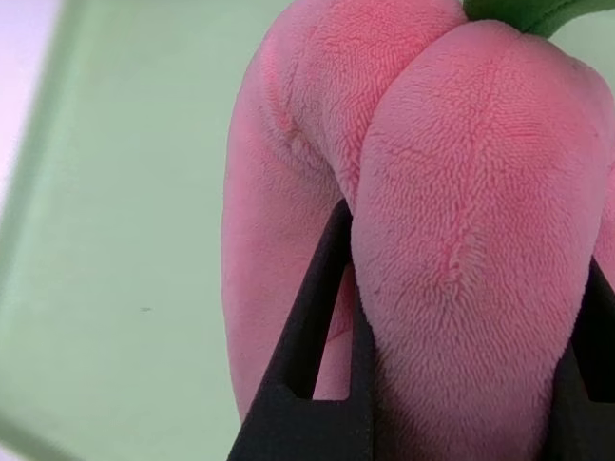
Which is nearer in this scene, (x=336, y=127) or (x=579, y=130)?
(x=579, y=130)

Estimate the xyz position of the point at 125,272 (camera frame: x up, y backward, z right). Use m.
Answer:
(-0.020, -0.303, -0.084)

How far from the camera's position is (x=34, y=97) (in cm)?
32.6

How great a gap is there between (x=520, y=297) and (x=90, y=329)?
27.0cm

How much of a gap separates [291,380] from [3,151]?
31.1 cm

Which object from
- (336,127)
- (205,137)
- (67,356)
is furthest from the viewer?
(67,356)

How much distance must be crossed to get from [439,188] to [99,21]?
28.6 cm

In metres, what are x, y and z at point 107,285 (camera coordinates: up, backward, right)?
(-0.026, -0.307, -0.093)

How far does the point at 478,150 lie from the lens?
79mm

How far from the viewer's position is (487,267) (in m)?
0.076

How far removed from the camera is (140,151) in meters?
0.304

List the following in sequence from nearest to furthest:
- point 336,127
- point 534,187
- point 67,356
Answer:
point 534,187 → point 336,127 → point 67,356

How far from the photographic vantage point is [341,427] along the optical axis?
73mm

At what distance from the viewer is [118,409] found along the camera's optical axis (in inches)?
11.79

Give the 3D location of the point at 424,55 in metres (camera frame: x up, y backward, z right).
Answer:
(0.027, -0.093, 0.018)

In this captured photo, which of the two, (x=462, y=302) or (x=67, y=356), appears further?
(x=67, y=356)

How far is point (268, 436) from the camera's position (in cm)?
7.3

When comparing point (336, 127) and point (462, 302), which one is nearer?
point (462, 302)

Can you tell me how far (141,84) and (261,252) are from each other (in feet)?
0.634

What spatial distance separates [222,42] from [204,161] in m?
0.055

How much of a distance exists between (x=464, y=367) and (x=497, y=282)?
1.2cm

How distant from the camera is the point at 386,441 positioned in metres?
0.085

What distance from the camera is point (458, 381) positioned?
79 mm
